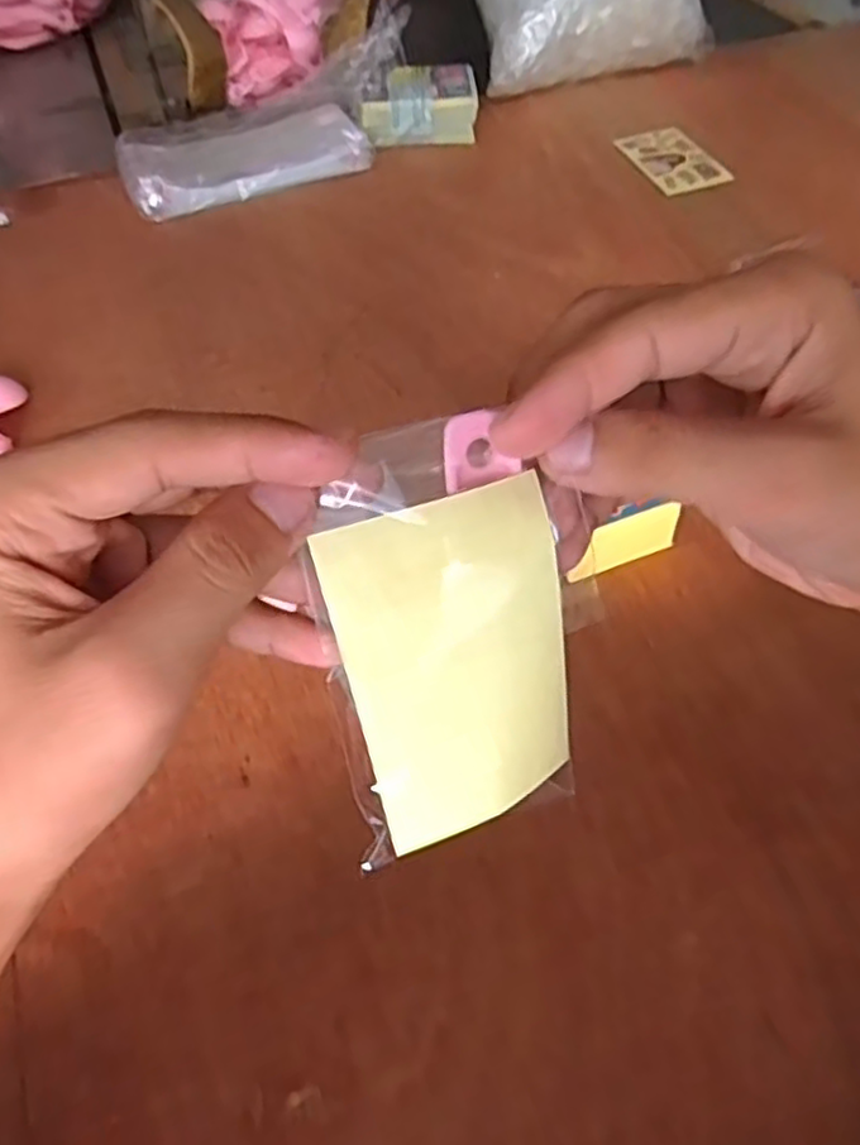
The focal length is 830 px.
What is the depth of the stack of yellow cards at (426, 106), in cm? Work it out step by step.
Opposite edges: (360, 106), (478, 106)
True span: about 9.7 cm
Span in pixels = 478 - 360 = 118 px
Distance from the camera = focal length * true span / span in pixels = 830 * 9.7 / 118 = 68.2 cm
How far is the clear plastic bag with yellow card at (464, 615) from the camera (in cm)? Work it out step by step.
Opposite edges: (445, 419), (445, 842)
True span: about 10.7 cm
Span in pixels = 842 - 419 = 423 px
Distance from the camera = focal length * true span / span in pixels = 830 * 10.7 / 423 = 21.0 cm
